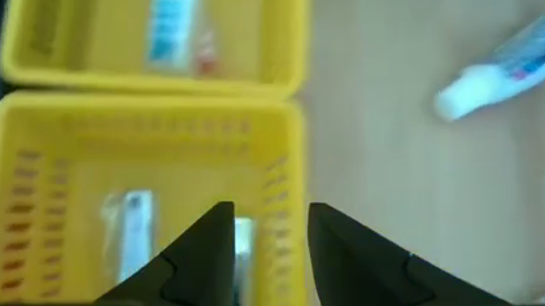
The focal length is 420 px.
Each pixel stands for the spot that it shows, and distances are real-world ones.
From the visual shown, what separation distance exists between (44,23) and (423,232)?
0.642ft

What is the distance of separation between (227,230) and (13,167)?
0.104 metres

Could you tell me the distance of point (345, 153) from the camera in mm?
212

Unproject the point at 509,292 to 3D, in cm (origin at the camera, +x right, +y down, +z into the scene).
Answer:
(11.2, 6.6, 20.9)

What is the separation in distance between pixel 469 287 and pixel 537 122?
0.642 ft

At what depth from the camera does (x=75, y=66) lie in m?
0.191

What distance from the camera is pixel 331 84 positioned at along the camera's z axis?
0.218 metres

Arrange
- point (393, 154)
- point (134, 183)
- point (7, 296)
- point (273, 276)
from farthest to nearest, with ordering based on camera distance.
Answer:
point (393, 154) > point (134, 183) > point (273, 276) > point (7, 296)

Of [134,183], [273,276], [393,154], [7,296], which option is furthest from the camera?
[393,154]

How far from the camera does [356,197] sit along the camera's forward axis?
0.209m

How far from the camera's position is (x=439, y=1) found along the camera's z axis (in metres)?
0.233

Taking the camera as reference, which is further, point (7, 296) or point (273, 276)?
point (273, 276)

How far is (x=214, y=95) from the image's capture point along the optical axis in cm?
15.1

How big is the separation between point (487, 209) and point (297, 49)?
5.11 inches

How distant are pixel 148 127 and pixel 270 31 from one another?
77 mm

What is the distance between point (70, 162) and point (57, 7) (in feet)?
0.227

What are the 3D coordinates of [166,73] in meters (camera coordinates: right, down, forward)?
(-0.046, -0.034, 0.177)

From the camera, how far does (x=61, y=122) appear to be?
15.9 cm

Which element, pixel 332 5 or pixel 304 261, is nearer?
pixel 304 261

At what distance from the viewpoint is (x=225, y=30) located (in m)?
0.214

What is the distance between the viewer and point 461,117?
0.729 feet

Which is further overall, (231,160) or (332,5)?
(332,5)

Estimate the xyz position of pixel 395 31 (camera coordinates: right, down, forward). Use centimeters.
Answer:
(6.4, -6.4, 22.7)
